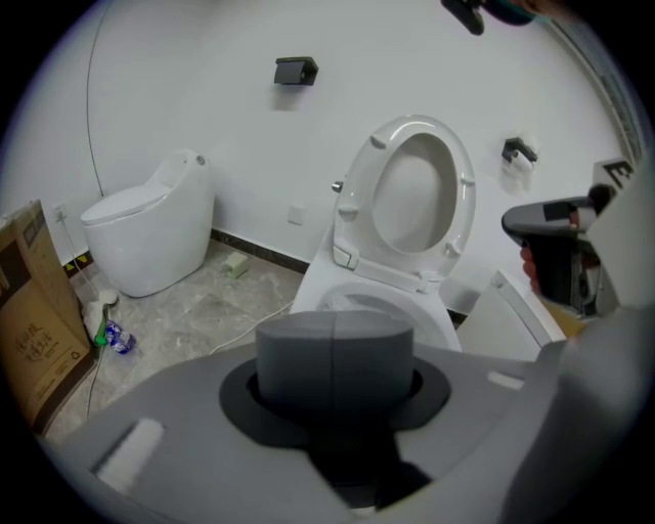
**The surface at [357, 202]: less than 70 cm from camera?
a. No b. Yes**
b. Yes

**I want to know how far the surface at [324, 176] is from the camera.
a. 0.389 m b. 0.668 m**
b. 0.668 m

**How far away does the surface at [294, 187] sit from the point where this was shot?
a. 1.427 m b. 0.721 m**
b. 0.721 m

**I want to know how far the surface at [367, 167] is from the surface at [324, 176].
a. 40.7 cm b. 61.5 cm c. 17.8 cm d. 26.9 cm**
a. 40.7 cm

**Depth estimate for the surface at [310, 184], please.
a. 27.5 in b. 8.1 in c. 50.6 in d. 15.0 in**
a. 27.5 in

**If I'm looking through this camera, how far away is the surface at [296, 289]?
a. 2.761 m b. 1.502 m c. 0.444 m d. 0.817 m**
d. 0.817 m

